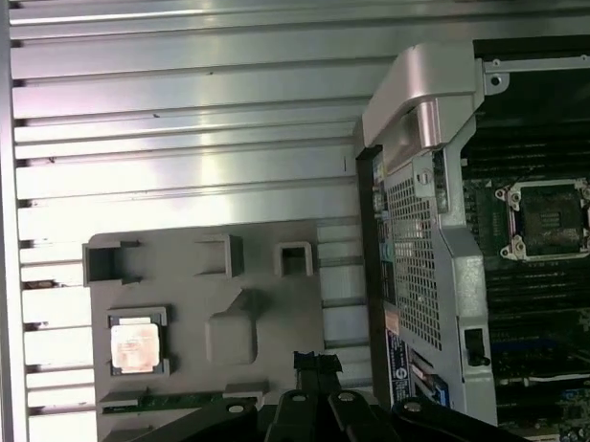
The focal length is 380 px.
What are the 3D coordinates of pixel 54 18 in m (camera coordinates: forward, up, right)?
(0.376, 0.202, -0.241)

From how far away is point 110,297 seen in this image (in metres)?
0.35

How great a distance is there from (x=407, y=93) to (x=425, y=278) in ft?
0.38

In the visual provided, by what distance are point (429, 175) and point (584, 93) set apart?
16.2 centimetres

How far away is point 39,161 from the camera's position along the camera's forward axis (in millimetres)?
368

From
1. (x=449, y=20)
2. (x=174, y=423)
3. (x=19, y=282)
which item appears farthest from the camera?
(x=449, y=20)

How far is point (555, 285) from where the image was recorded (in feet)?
1.16

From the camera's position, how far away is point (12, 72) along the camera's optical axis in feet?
1.21

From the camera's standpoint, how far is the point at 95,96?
37.2cm

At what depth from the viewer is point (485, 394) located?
19.9cm

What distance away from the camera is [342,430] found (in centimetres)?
9.5

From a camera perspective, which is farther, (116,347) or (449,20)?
(449,20)

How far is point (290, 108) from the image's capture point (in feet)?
1.24

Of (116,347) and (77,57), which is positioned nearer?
(116,347)

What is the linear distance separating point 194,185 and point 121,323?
0.476 feet

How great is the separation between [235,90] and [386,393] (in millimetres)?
325

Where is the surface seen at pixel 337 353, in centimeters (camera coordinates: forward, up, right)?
(36.3, -12.8, 4.1)

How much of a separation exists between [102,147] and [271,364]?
0.27 m

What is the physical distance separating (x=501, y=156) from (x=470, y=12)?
0.513ft

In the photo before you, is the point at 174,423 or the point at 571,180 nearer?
the point at 174,423

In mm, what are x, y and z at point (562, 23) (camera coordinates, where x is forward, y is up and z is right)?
(391, 205, 277)

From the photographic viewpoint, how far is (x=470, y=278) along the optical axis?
20.1 centimetres

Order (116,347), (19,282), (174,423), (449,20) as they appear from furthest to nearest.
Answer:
(449,20) → (19,282) → (116,347) → (174,423)
